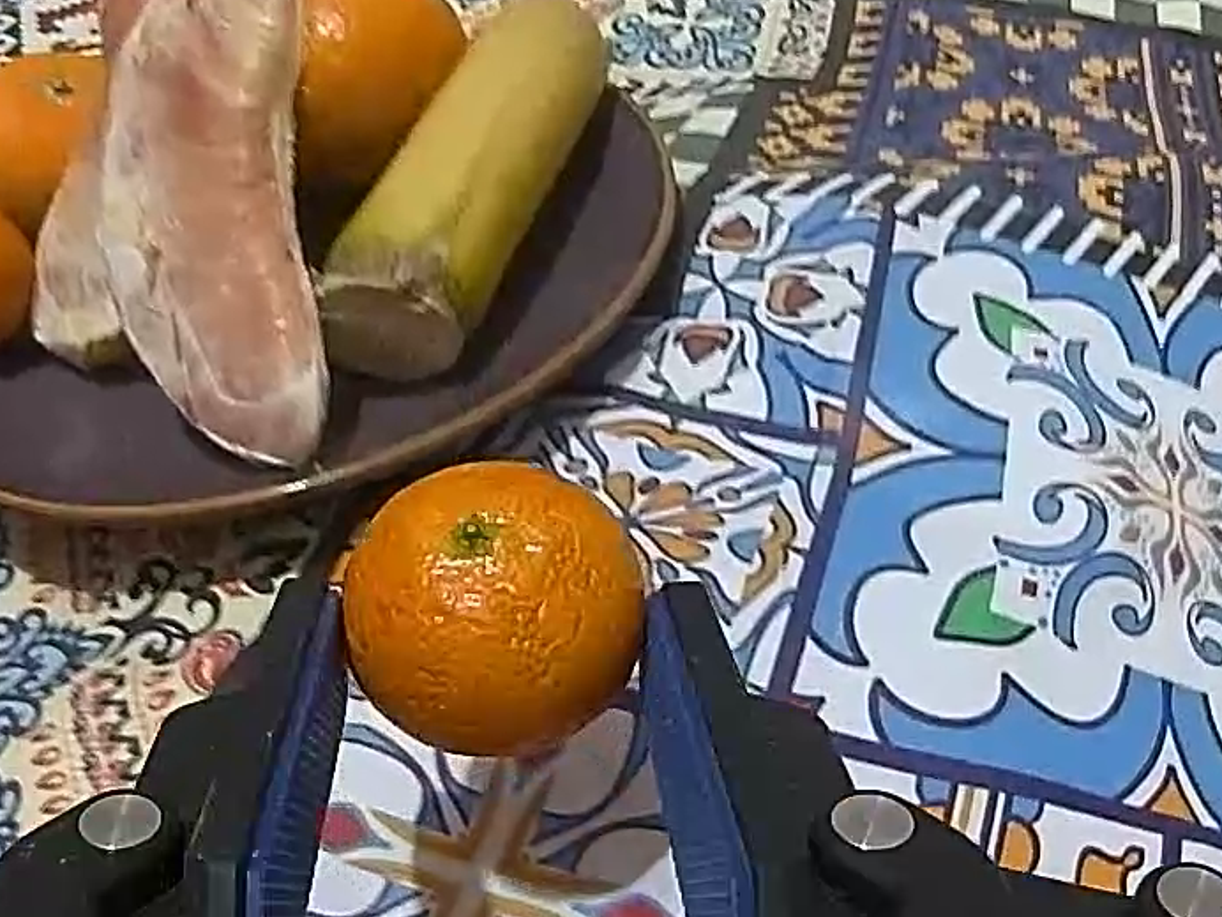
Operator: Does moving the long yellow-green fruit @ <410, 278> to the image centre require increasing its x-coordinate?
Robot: yes
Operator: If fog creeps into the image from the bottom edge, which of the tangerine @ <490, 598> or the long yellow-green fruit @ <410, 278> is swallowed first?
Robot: the tangerine
